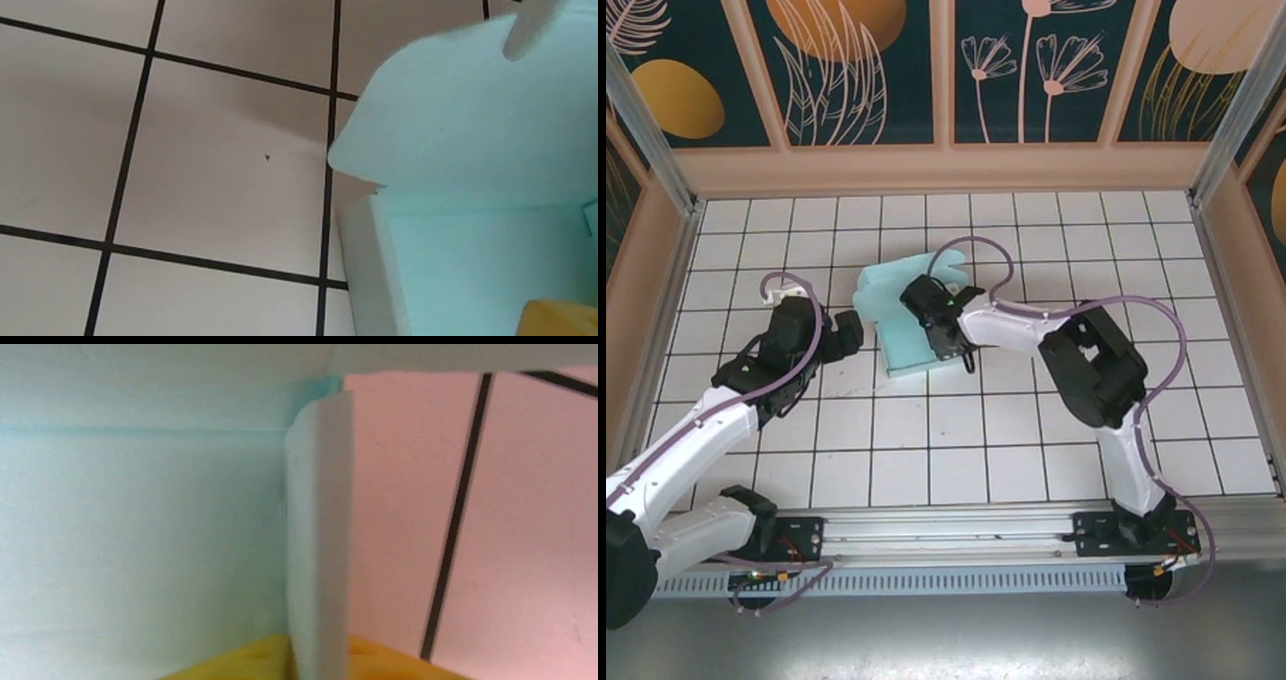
1. Estimate the distance from the camera to the paper box @ column 490, row 248. Report lengths in inches.
11.0 inches
2. What's the lateral misalignment of the paper box @ column 490, row 248 relative to the jaws in inches?
right: 5.0 inches
